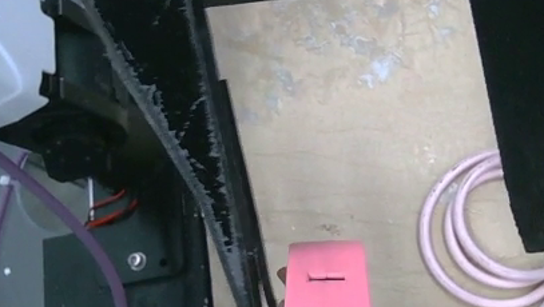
farther object (the spot at pixel (x=541, y=22) | the spot at pixel (x=46, y=214))	the spot at pixel (x=46, y=214)
further back: the spot at pixel (x=167, y=75) or the spot at pixel (x=8, y=222)	the spot at pixel (x=8, y=222)
lens-to-spot at pixel (x=58, y=160) distance	0.366 m
sensor-to-spot at pixel (x=487, y=39) distance	0.131 m
the spot at pixel (x=404, y=268) observed depth	0.379 m
